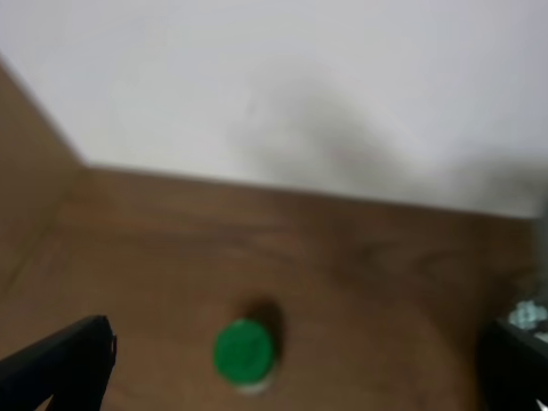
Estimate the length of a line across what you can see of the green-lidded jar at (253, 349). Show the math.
Real size: about 6.5 cm
Edge pixels: (225, 378), (269, 334)
Size in pixels = sqrt((269 - 225)^2 + (378 - 334)^2) = 62 px
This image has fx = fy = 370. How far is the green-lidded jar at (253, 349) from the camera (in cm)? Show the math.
Depth = focal length * real size / size in pixels = 370 * 6.5 / 62 = 38.8 cm
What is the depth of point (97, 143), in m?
0.63
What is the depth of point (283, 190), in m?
0.63
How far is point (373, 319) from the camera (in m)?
0.50
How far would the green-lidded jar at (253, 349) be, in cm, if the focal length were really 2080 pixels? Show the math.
Depth = focal length * real size / size in pixels = 2080 * 6.5 / 62 = 218.1 cm
